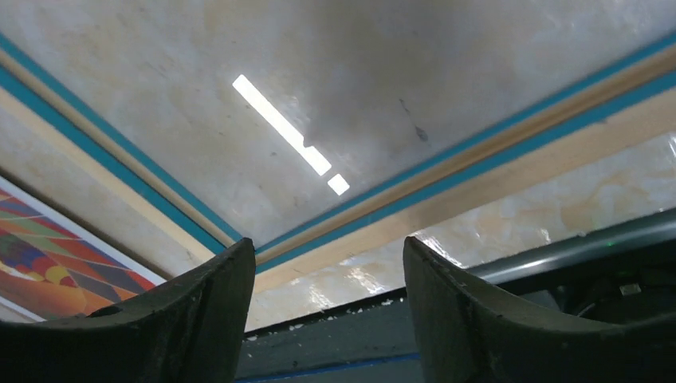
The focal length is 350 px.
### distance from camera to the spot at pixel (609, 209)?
14.8cm

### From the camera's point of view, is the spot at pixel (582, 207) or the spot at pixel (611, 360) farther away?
The spot at pixel (582, 207)

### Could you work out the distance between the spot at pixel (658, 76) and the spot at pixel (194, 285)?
15.8cm

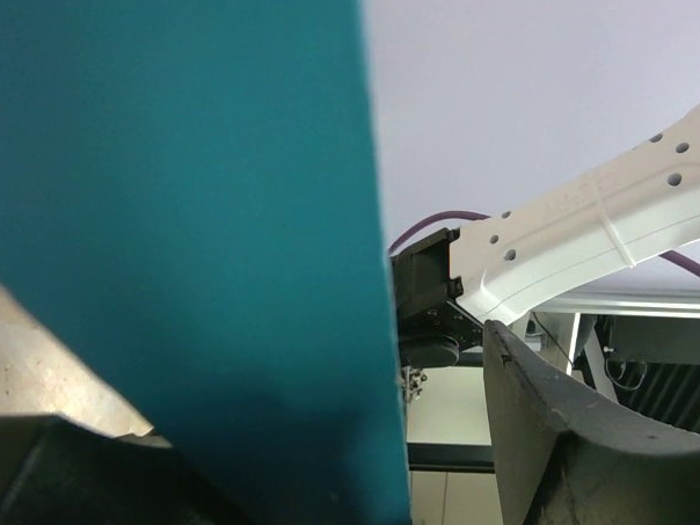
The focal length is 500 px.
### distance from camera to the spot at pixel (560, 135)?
61.2cm

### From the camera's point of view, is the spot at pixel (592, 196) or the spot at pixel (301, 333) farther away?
The spot at pixel (592, 196)

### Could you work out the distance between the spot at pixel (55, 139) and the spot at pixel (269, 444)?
4.0cm

